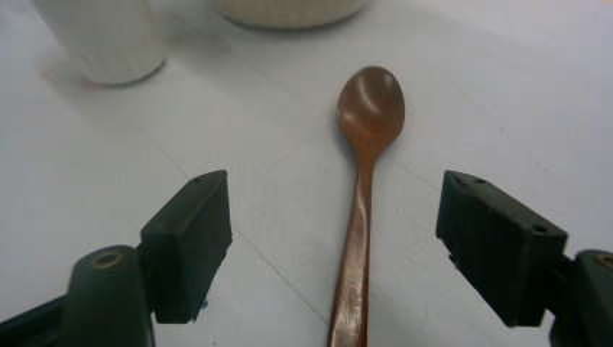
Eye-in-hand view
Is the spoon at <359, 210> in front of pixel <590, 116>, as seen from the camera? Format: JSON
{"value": true}
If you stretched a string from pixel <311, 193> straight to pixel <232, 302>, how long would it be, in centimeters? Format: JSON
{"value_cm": 6.8}
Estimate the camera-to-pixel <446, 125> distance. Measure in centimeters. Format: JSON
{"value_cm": 20.3}
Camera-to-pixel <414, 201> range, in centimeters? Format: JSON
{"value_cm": 16.9}
